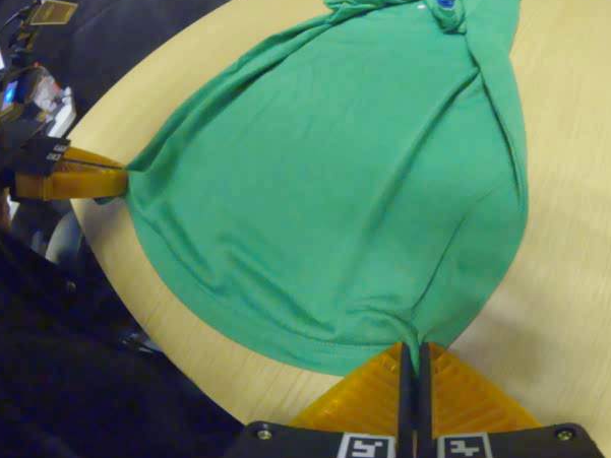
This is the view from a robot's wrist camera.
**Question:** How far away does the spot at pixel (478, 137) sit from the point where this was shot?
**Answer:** 172mm

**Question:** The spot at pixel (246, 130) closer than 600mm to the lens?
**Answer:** Yes

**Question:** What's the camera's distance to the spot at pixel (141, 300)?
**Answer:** 225mm

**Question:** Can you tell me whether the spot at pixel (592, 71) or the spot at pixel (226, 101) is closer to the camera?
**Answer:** The spot at pixel (592, 71)

